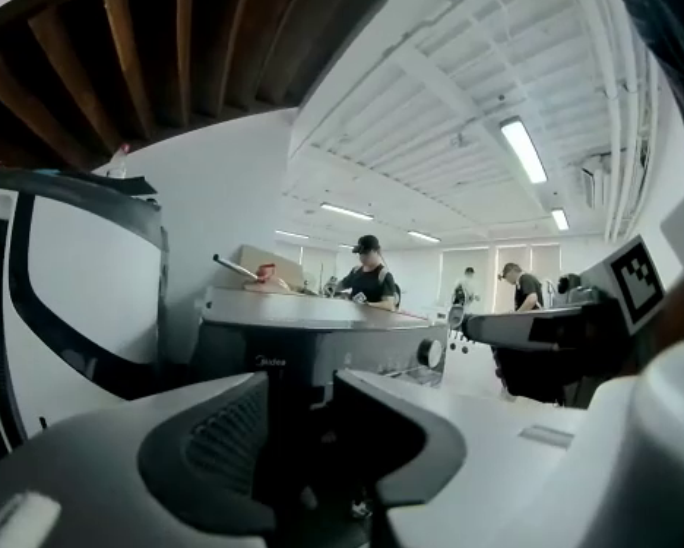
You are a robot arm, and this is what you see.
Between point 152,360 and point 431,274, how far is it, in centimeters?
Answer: About 698.4 cm
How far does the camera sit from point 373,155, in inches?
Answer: About 113.9 in
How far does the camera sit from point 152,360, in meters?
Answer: About 0.386 m
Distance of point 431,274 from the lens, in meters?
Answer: About 6.610 m
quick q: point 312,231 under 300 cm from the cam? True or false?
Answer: False
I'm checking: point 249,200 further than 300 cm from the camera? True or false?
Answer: False
